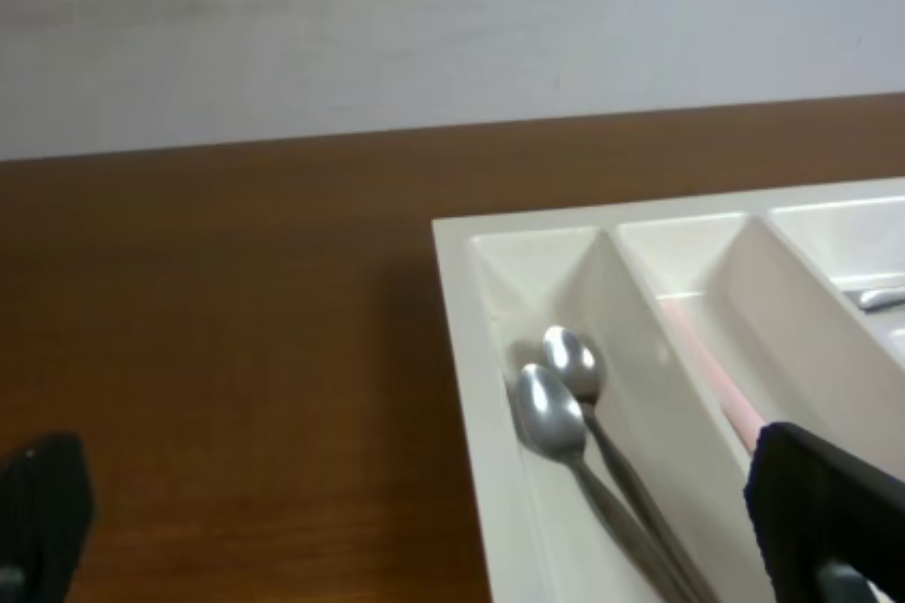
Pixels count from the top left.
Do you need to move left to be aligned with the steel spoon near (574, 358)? No
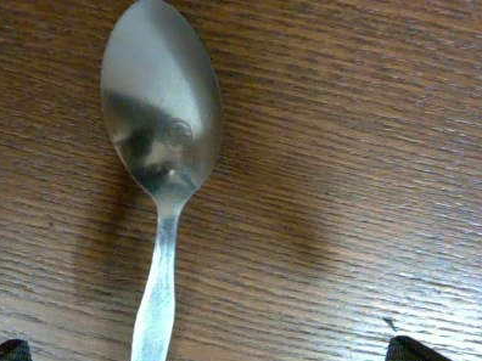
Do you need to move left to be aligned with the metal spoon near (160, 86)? Yes
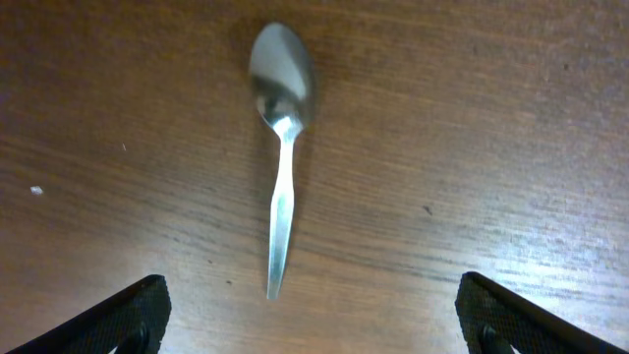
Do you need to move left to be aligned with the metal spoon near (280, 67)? Yes
